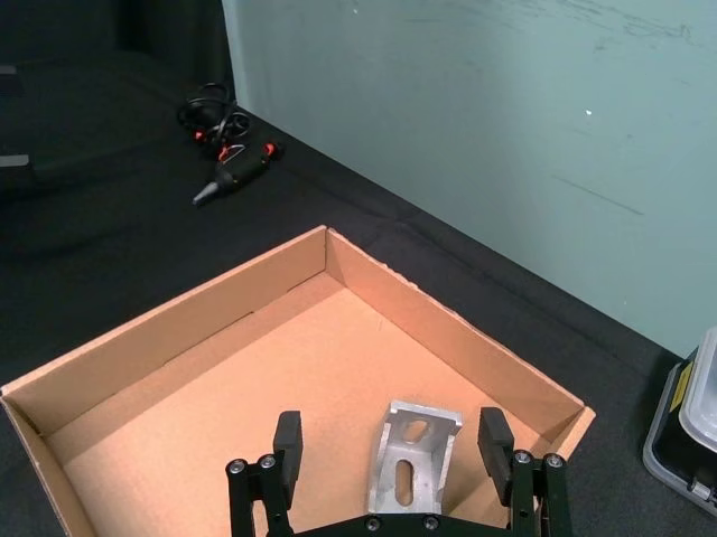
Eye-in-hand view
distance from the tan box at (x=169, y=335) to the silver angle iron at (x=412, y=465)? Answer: Roughly 151 millimetres
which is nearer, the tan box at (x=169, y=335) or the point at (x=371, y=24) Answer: The tan box at (x=169, y=335)
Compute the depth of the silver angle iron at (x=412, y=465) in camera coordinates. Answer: Roughly 217 millimetres
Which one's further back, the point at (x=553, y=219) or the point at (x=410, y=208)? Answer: The point at (x=553, y=219)
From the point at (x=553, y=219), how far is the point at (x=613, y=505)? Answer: Roughly 454 millimetres
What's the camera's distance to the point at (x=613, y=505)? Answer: Roughly 223 millimetres
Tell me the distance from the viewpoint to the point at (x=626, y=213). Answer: Roughly 537 millimetres
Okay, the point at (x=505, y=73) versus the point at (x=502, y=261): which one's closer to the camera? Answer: The point at (x=502, y=261)
